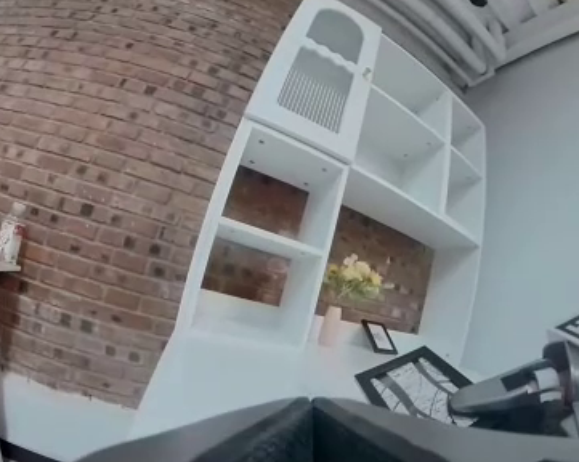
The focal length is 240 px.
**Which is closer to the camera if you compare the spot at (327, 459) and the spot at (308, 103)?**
the spot at (327, 459)

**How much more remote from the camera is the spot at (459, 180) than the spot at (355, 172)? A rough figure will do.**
31 cm

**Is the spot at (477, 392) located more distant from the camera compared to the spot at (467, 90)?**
no

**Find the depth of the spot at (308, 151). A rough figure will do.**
60 cm

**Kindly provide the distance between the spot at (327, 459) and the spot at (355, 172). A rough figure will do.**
66 cm

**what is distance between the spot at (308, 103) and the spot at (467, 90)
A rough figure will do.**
175 cm

